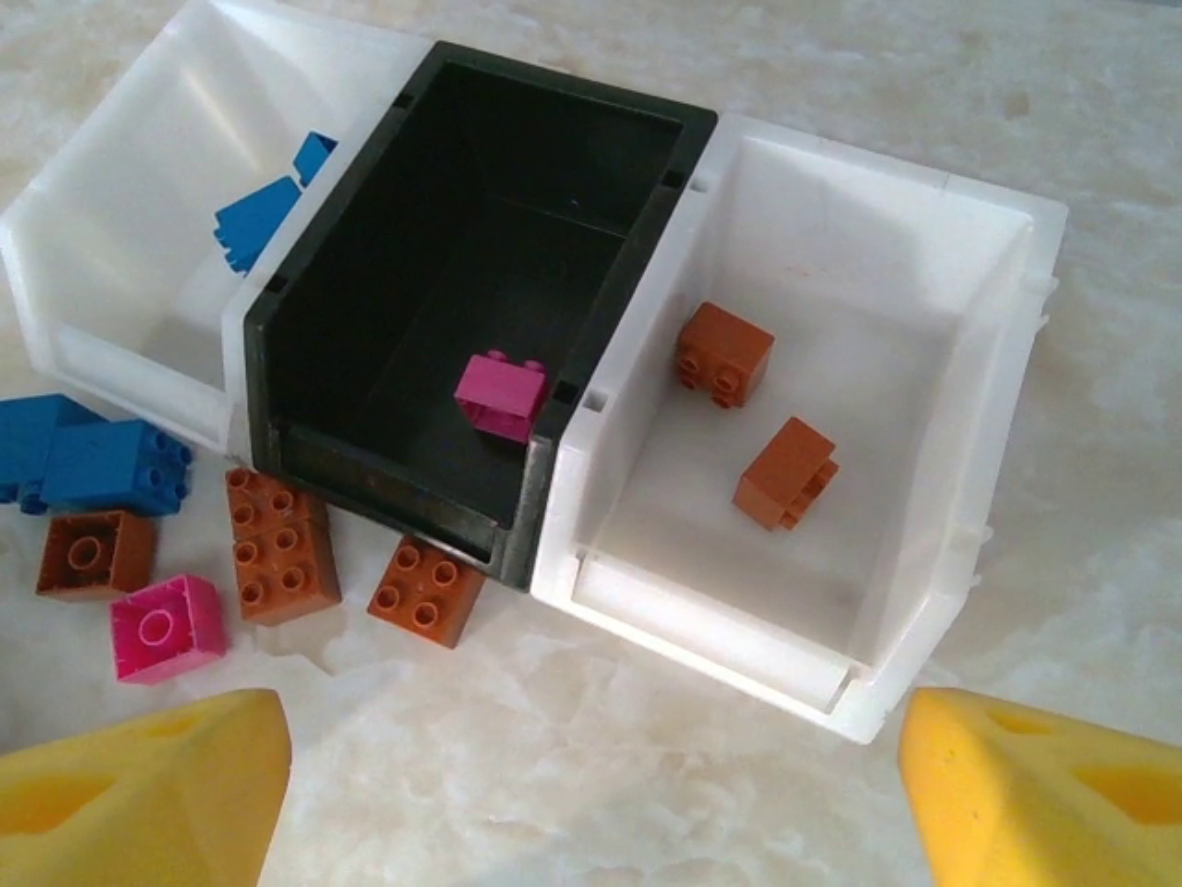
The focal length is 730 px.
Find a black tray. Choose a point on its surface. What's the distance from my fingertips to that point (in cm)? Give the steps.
Where the fingertips would meet: pixel (596, 725), depth ≈ 9.3 cm
Black tray: pixel (462, 222), depth ≈ 34.1 cm
Ahead = object depth − fingertip depth = 34.1 − 9.3 = 24.8 cm
Right of the fingertips ≈ -6.1 cm
Down from the fingertips ≈ -14.3 cm
Total distance = √(ahead² + right² + down²) = √(24.8² + (-6.1)² + (-14.3)²) = 29.3 cm
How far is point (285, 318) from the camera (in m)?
0.253
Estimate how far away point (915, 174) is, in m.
0.245
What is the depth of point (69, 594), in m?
0.281
